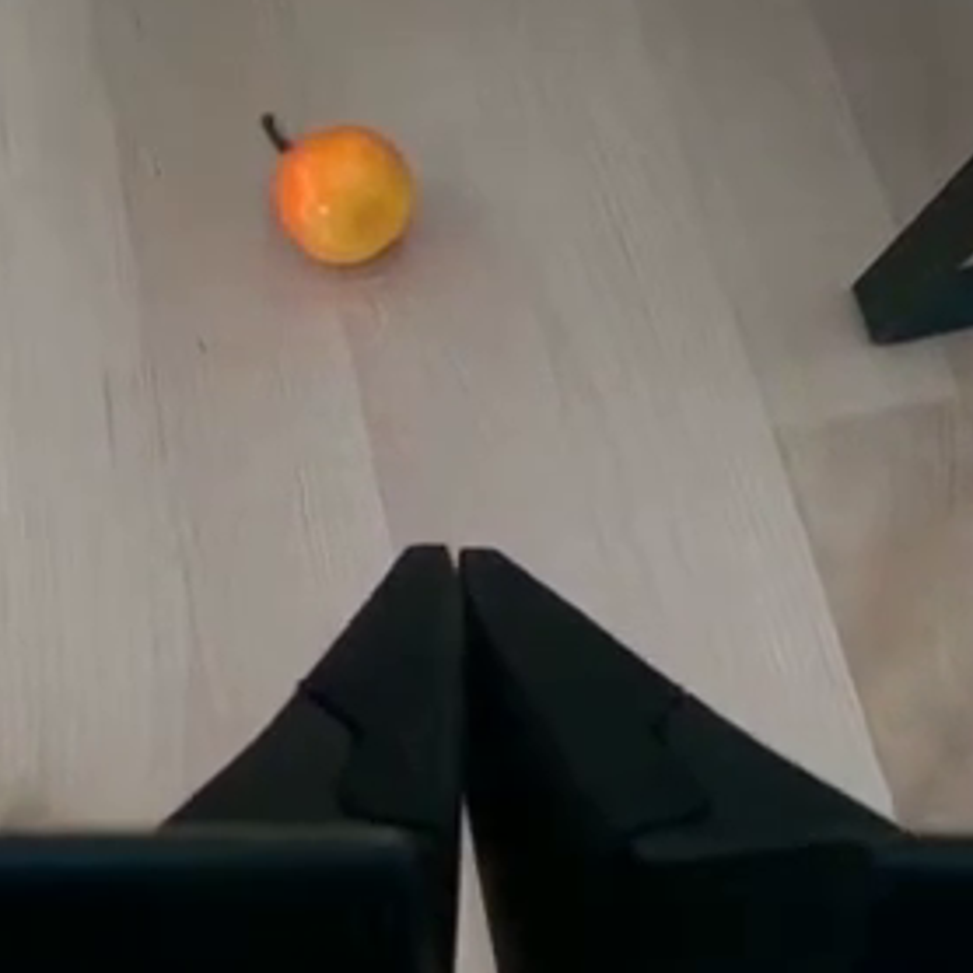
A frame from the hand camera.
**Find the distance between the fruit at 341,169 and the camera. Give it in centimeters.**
Its depth is about 25.6 centimeters.

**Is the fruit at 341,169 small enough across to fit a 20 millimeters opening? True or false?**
False.

